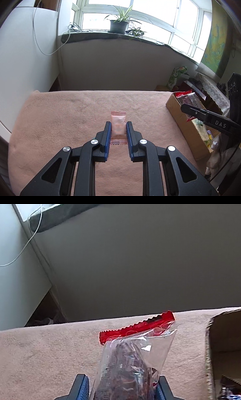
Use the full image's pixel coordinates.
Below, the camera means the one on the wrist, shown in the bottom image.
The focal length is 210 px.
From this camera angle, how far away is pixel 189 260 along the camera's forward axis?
2.277ft

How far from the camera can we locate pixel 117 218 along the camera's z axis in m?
0.65

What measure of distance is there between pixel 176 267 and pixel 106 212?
31.2 cm

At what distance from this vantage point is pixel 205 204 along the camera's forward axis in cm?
56.4

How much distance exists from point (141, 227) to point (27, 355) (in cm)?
52.4

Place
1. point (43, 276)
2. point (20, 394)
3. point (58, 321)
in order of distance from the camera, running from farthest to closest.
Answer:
1. point (58, 321)
2. point (43, 276)
3. point (20, 394)

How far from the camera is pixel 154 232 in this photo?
2.159 ft

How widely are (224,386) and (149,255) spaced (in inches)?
23.54

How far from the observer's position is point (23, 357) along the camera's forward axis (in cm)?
34.1

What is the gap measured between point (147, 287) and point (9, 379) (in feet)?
1.98

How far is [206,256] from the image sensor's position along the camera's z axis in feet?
2.20

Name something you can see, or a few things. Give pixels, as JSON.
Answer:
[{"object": "cardboard box", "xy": [212, 350]}, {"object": "red-edged clear packet", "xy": [129, 381]}]

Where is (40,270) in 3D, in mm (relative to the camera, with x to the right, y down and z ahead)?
(-334, -142, 813)

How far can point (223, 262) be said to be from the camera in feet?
2.19

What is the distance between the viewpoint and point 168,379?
0.756ft

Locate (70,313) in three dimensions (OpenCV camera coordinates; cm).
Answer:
(-23.8, 5.0, 95.7)

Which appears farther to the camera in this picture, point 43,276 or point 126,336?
point 43,276

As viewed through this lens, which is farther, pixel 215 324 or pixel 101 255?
pixel 101 255
